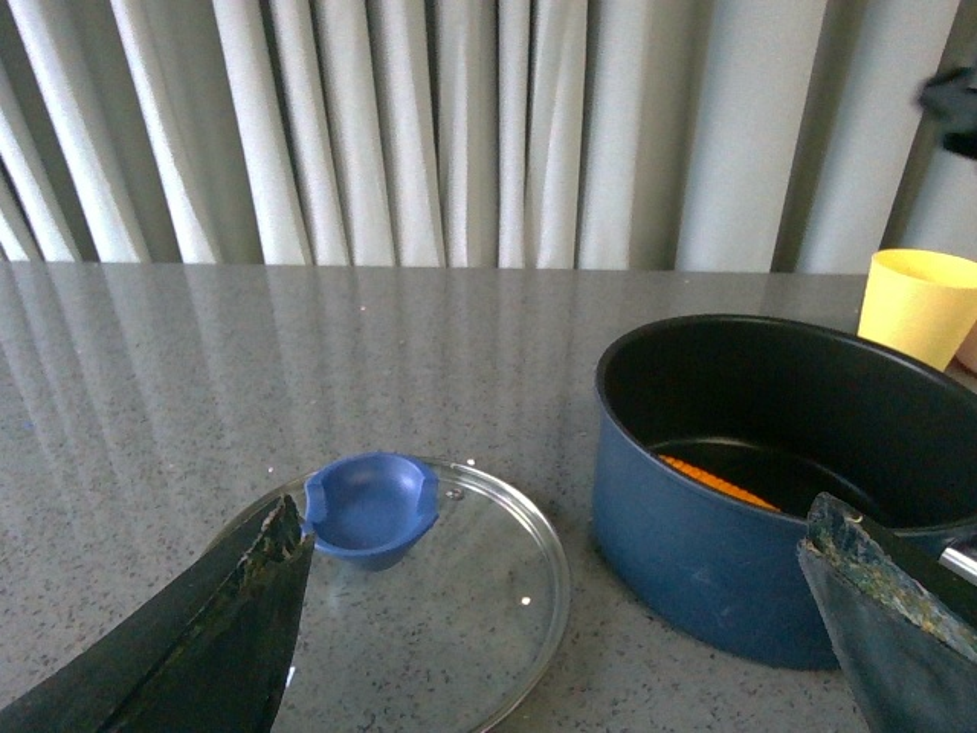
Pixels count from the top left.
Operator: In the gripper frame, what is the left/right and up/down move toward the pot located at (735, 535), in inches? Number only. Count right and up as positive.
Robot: [+3.0, -3.3]
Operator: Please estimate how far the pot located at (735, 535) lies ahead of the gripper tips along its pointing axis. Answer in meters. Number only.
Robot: 0.077
